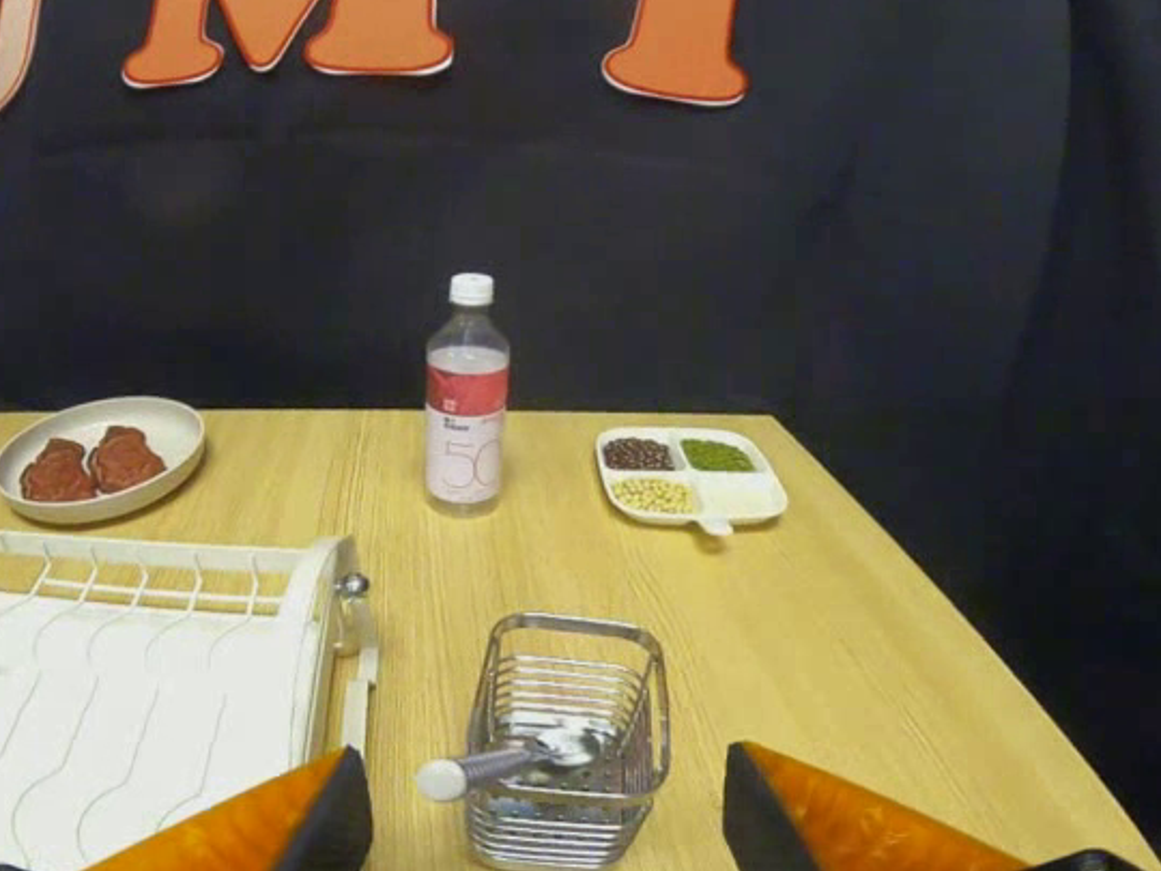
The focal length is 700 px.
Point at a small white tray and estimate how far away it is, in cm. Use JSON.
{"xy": [736, 495], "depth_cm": 54.6}
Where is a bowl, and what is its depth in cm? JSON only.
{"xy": [151, 413], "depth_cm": 57.9}
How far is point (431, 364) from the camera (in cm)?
47.3
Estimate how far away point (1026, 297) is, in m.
0.690
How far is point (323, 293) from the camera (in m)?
0.681
